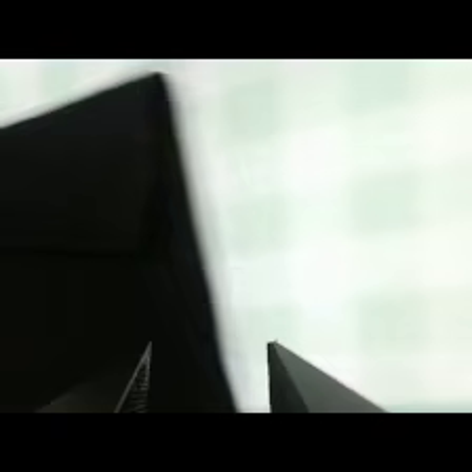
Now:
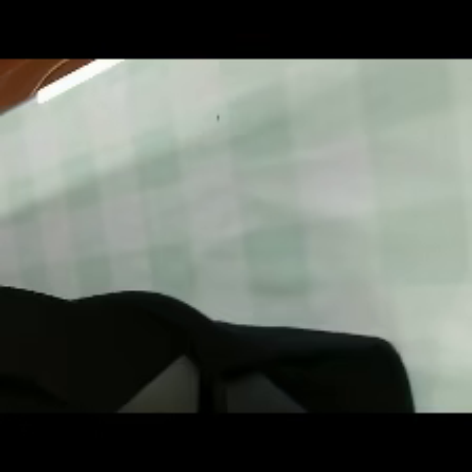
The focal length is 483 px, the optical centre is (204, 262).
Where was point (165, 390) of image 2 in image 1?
on the gripper
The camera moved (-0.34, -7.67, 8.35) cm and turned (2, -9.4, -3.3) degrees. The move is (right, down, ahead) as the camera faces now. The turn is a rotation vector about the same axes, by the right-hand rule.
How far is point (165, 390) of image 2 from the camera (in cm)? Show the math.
Match in image 1: it moves with the camera, so can't triangulate
Depth by eye ≈ 14.3 cm
